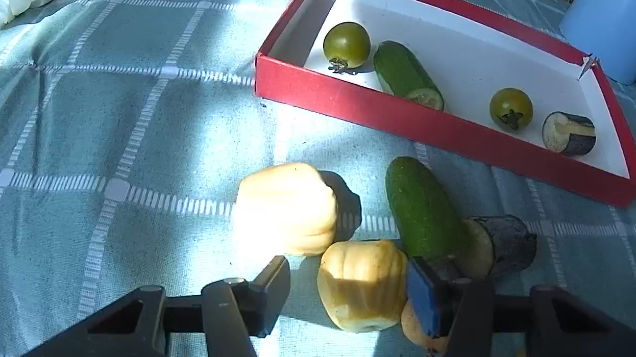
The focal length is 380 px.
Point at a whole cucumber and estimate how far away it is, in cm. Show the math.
Pixel: (428, 221)
Edges: (393, 216), (449, 198)
Apparent size = √((449 − 393)² + (216 − 198)²) = 59 px
Actual size ≈ 3.1 cm
Distance = focal length × actual size / apparent size = 380 × 3.1 / 59 = 20.0 cm
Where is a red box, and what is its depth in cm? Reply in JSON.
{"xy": [473, 51], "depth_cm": 34.8}
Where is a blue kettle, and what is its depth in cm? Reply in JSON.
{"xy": [624, 11], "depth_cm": 38.4}
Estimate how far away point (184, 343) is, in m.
0.143
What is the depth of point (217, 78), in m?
0.253
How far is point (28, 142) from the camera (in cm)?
18.1
